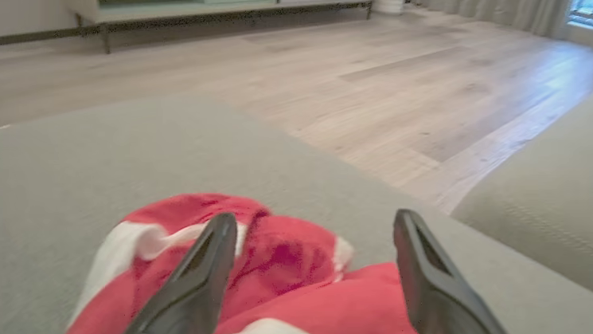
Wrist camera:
Can you tell how far pixel (416,9) is from the camera (m)? Answer: approx. 3.49 m
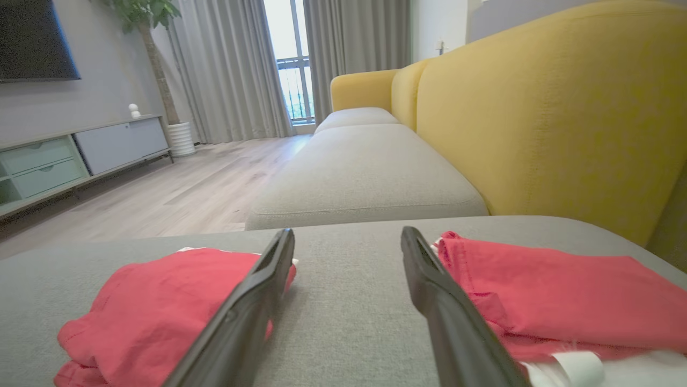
Can you tell how far the white ribbed planter at (181,138) is from the camera (m)? Answer: approx. 2.94 m
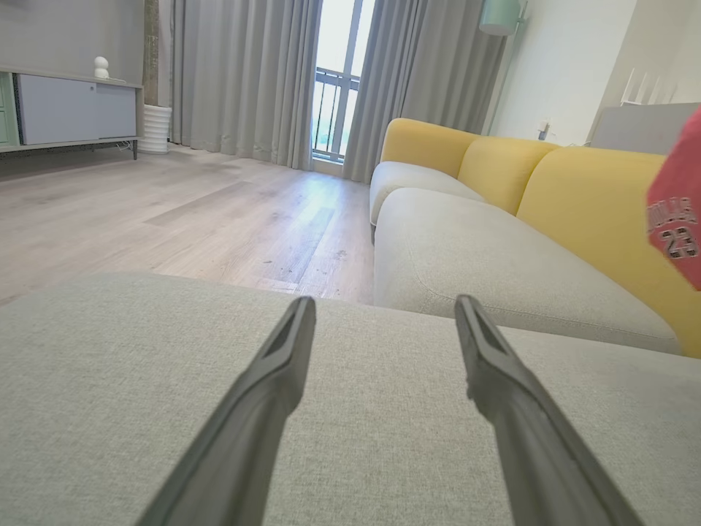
Can you tell how far pixel (488,397) is from the camera (m)? Answer: approx. 0.08 m
